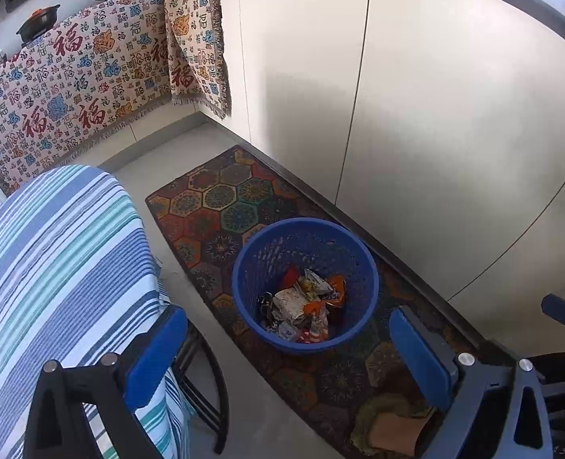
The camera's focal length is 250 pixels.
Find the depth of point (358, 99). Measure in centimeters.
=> Roughly 42.5 cm
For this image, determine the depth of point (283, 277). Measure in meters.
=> Roughly 0.585 m
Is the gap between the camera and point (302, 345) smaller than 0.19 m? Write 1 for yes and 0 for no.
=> 0
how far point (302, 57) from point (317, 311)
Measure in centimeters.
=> Roughly 57.5 cm
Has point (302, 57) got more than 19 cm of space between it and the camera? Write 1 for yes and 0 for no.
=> 1
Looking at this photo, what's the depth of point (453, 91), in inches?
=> Roughly 10.4 in
